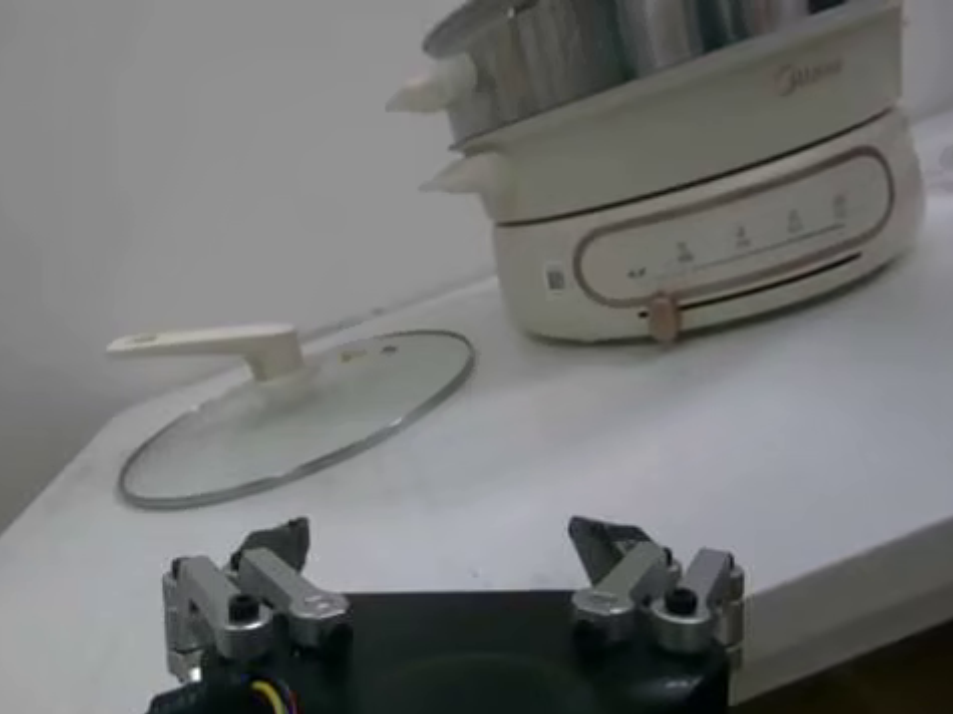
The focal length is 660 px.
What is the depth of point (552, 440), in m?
0.33
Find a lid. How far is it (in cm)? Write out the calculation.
Position in the image: (277, 430)
Endpoints: (123, 491), (473, 349)
Span in pixels = √((473 − 123)² + (491 − 349)²) = 378 px
True span ≈ 27.0 cm
Distance = focal length × true span ÷ span in pixels = 660 × 27.0 ÷ 378 = 47.1 cm
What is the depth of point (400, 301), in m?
0.77
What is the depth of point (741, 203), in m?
0.34
